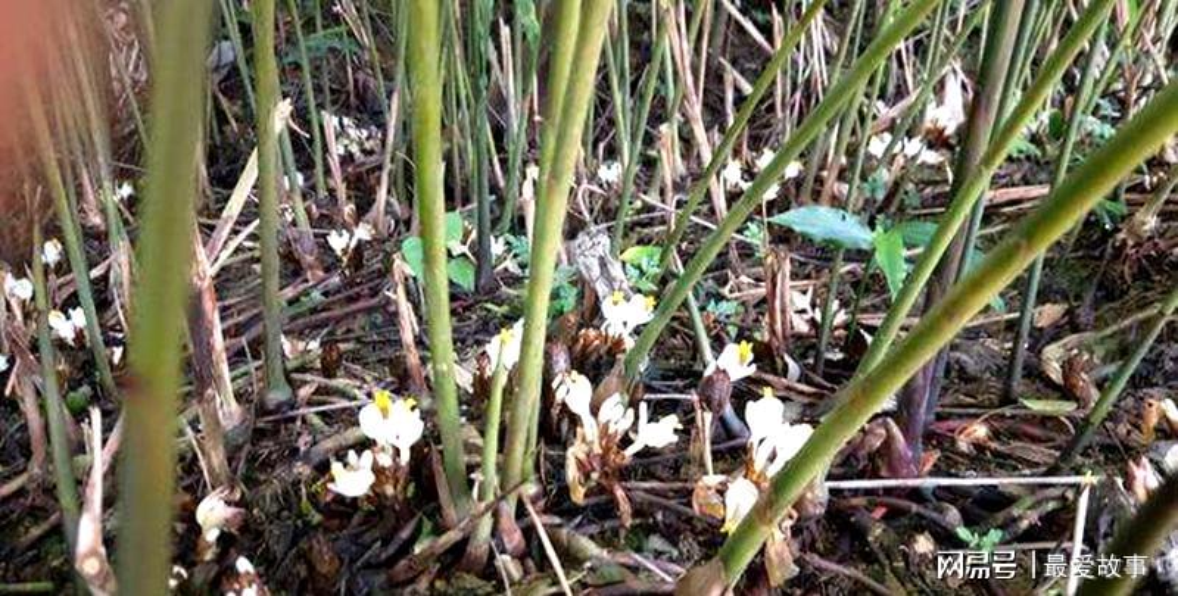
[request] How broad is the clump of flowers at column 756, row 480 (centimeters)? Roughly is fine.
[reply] around 7 centimeters
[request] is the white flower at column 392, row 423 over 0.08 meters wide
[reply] no
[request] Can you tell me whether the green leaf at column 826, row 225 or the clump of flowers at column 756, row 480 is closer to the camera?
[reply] the clump of flowers
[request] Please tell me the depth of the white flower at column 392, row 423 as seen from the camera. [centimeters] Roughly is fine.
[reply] around 96 centimeters
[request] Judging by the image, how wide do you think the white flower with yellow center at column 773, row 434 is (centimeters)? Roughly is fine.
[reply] around 4 centimeters
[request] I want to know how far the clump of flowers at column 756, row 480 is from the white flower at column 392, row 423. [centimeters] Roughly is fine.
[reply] around 22 centimeters
